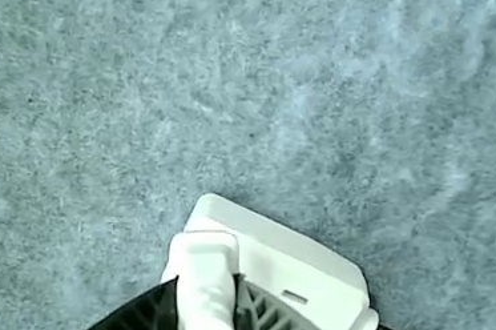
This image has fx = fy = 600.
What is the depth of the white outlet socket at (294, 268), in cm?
15.7
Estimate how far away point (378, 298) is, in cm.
16.6
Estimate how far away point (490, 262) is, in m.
0.16
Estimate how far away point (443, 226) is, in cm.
15.6
